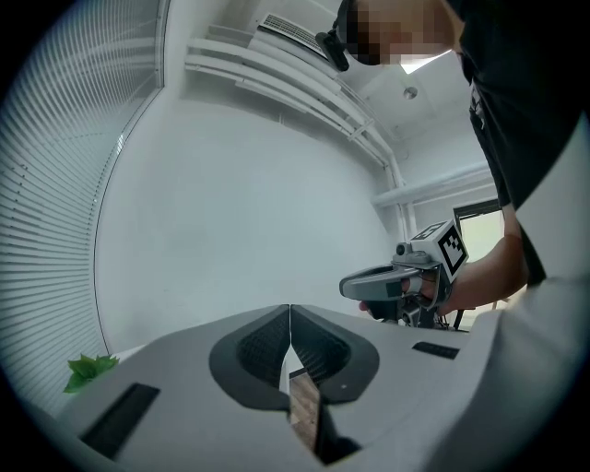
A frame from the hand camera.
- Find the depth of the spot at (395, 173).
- About 1.923 m from the camera.
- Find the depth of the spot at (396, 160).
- About 2.026 m from the camera.
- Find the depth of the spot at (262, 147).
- About 1.194 m from the camera.
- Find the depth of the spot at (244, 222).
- About 1.037 m from the camera.
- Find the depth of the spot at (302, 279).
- About 1.226 m from the camera.
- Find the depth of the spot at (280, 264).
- About 1.141 m from the camera.
